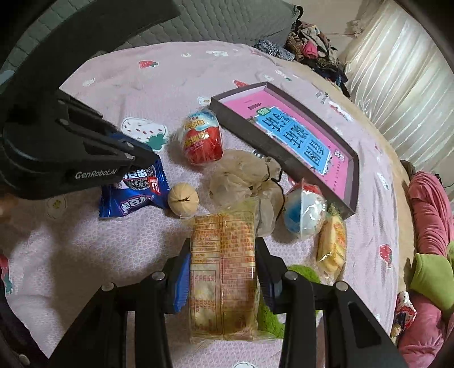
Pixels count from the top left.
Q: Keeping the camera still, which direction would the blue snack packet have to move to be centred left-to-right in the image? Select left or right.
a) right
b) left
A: a
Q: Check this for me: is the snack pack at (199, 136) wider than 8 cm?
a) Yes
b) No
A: b
